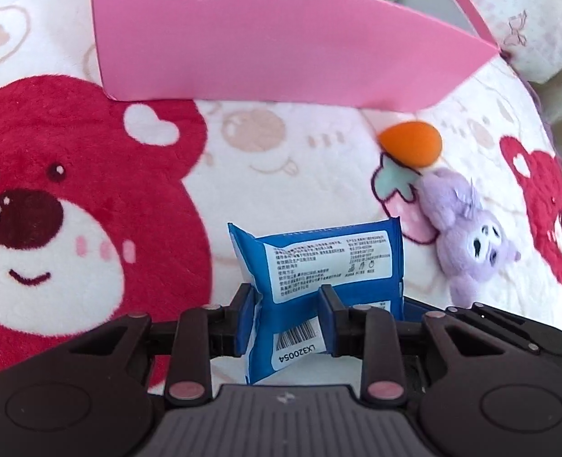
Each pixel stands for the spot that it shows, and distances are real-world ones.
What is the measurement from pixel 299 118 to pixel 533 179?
321mm

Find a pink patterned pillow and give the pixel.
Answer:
[553,1]

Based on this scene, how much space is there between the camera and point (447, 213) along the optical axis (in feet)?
0.76

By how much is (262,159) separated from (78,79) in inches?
5.81

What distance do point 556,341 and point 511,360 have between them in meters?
0.16

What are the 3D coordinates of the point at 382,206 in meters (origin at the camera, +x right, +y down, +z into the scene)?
(0.076, -0.016, 0.246)

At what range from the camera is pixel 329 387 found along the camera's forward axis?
0.06 meters

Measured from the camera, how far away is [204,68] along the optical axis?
18.9 cm

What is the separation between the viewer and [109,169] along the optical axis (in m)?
0.19

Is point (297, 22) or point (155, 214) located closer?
point (297, 22)

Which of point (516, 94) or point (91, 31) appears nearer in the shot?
point (91, 31)

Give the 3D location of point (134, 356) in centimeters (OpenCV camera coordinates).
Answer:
(-3.7, 3.3, 7.6)

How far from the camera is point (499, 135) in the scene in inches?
13.28

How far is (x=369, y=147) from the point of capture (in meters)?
0.26

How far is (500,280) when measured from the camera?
0.26m

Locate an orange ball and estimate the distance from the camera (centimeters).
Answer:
[409,144], 24.7 centimeters

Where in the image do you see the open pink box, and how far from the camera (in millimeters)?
(258, 46), 179 millimeters

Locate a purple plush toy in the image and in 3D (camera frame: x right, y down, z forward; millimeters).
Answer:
(471, 242), at (140, 12, 223)

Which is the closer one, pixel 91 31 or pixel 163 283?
pixel 163 283

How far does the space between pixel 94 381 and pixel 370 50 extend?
0.22 metres

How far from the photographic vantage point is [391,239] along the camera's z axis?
184mm
